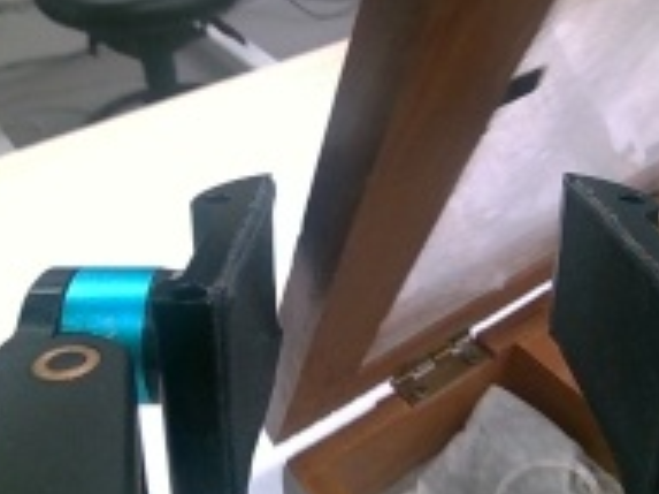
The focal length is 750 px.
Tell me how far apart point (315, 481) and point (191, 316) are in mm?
85

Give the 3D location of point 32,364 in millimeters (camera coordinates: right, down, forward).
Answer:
(-28, 11, 71)

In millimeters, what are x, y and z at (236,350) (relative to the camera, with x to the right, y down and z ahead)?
(-10, 11, 83)

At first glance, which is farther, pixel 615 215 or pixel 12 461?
pixel 615 215

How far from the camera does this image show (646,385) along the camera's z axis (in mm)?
82

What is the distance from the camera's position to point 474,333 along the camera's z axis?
181 millimetres

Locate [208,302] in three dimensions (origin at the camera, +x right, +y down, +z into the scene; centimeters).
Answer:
(-1.2, 0.6, 7.8)

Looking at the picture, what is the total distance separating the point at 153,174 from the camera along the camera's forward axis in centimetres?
33.2

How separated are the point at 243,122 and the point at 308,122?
0.106 feet

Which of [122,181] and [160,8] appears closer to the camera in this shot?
[122,181]

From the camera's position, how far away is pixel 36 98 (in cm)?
164.2

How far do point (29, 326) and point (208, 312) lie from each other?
2.0 cm

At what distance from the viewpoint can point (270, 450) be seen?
0.219m

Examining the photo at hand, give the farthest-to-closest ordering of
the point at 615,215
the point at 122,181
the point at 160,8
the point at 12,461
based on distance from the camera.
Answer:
the point at 160,8 > the point at 122,181 > the point at 615,215 > the point at 12,461

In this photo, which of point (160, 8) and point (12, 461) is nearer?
point (12, 461)

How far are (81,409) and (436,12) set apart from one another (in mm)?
46

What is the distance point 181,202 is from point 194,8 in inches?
30.82

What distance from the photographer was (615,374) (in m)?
0.089

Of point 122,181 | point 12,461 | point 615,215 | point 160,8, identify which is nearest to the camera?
point 12,461

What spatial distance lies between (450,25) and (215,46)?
1717 mm

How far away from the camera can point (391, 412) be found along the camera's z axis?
165mm

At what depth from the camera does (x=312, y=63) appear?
42.5 cm

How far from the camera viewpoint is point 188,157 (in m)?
0.343
